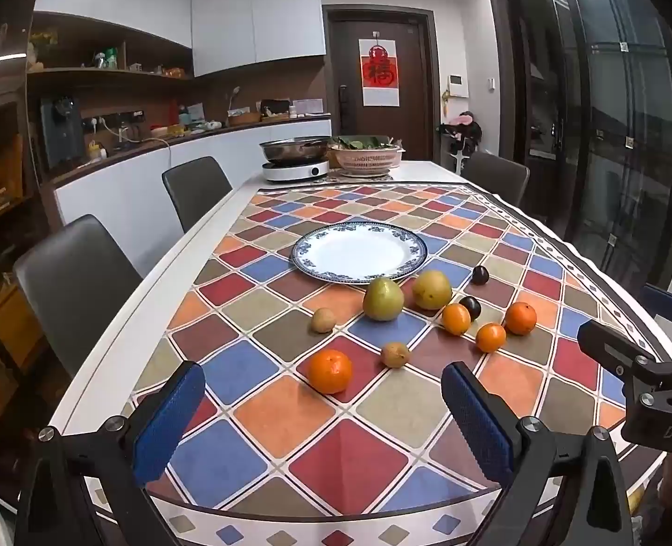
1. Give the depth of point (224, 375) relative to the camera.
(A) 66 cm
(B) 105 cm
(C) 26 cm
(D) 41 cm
(C) 26 cm
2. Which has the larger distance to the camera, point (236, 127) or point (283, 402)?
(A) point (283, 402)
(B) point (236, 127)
(B) point (236, 127)
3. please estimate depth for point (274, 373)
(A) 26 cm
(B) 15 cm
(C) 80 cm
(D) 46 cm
(A) 26 cm
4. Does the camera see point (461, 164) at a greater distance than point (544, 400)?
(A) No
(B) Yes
(B) Yes
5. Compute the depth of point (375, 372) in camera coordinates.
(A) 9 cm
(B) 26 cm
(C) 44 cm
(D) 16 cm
(B) 26 cm
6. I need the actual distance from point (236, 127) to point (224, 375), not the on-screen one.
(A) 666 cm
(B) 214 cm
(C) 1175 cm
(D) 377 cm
(B) 214 cm
